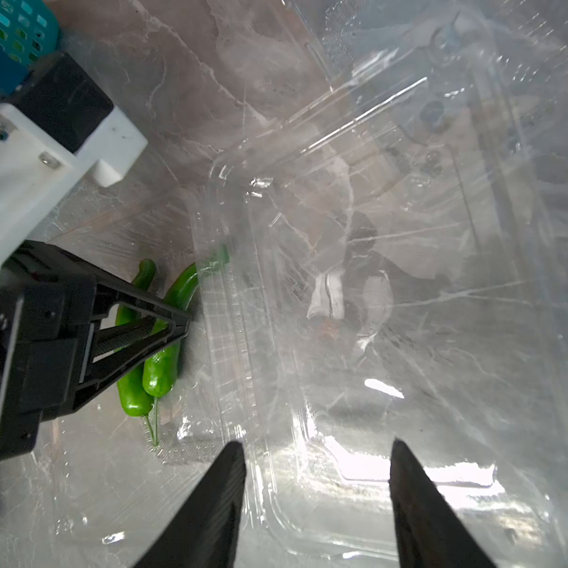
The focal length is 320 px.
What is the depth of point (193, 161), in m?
0.24
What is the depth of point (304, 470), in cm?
19.9
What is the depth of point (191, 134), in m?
0.25
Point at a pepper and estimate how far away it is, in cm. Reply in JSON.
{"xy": [137, 403], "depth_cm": 21.5}
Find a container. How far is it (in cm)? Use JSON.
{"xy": [389, 324], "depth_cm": 18.8}
